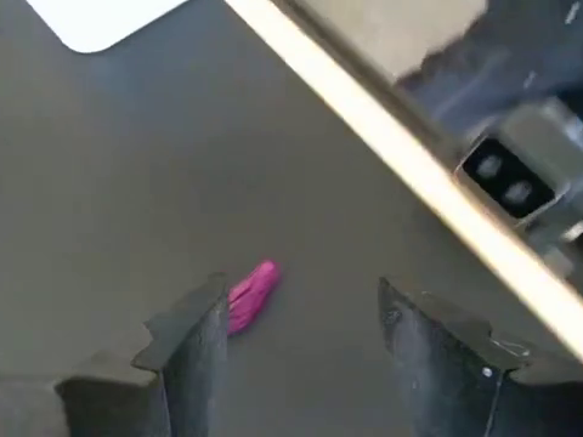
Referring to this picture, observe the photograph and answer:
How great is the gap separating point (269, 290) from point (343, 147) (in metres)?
0.10

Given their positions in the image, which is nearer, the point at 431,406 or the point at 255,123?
the point at 431,406

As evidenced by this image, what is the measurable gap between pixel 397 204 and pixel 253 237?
0.08 meters

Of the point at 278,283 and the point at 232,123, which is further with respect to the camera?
the point at 232,123

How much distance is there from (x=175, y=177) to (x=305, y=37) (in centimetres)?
13.1

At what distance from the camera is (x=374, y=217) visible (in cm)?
22.3

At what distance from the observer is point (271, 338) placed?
0.20 metres

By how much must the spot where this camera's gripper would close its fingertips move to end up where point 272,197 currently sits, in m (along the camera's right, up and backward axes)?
(-0.015, 0.033, -0.116)

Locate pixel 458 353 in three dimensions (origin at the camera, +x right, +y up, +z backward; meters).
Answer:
(0.028, -0.023, -0.068)

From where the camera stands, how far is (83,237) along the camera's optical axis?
214mm

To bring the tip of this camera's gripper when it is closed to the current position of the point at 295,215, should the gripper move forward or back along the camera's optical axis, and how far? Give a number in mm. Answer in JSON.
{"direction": "forward", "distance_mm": 112}

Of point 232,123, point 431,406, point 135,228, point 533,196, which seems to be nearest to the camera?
point 431,406

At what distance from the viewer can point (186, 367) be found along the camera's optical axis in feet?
0.22

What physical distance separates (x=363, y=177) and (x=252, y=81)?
0.10 metres

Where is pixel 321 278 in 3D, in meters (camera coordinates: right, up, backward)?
(0.015, -0.032, -0.210)

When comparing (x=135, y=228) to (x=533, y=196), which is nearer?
(x=533, y=196)

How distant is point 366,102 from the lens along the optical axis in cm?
24.9

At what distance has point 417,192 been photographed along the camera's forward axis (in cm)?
22.9

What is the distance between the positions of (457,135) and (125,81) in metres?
0.21

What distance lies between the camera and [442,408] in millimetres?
74

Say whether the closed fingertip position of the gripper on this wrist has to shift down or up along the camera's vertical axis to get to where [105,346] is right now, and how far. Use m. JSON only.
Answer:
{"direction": "down", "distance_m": 0.045}

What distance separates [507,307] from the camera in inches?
8.14

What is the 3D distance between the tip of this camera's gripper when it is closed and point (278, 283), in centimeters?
10.0

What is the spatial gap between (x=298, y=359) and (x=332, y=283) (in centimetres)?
4.3

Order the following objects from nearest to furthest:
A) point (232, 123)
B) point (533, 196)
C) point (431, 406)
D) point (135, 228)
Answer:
point (431, 406)
point (533, 196)
point (135, 228)
point (232, 123)

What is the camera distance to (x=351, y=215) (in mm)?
222

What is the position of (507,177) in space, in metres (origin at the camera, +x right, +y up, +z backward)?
(0.104, 0.020, -0.195)
